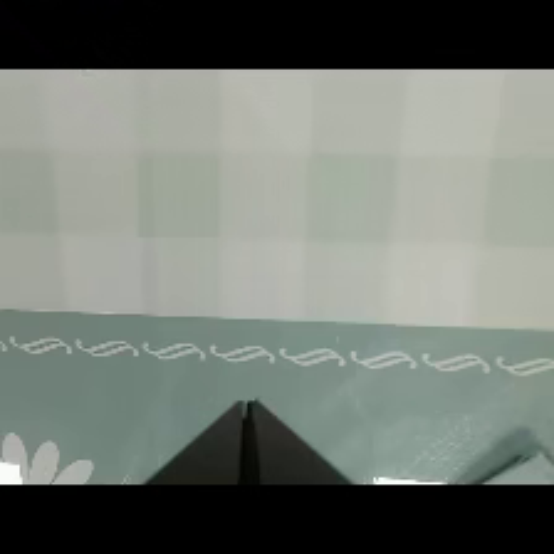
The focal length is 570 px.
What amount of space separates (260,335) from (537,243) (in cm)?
13.7

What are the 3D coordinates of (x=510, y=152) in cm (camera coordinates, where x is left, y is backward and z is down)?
(-11.9, -25.1, -6.9)

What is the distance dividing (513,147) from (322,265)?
98 mm

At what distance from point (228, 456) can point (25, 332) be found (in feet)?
0.633

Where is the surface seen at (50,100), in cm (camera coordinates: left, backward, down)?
(8.7, -26.1, -9.6)

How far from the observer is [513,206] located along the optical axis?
25.8cm

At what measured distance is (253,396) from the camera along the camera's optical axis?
1.000 feet

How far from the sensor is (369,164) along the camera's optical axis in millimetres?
257

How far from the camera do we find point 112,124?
0.263 m

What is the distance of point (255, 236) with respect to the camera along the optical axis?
27.5 cm

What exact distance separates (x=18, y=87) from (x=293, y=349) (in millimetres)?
181

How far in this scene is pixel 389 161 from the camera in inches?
10.09

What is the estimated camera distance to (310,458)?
145 millimetres

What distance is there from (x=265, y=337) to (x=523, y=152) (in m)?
0.145

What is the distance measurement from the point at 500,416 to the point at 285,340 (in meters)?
0.119

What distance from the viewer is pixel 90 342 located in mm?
302

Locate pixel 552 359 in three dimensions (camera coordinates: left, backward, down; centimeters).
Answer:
(-15.5, -28.2, 2.6)

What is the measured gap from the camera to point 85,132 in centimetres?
26.5
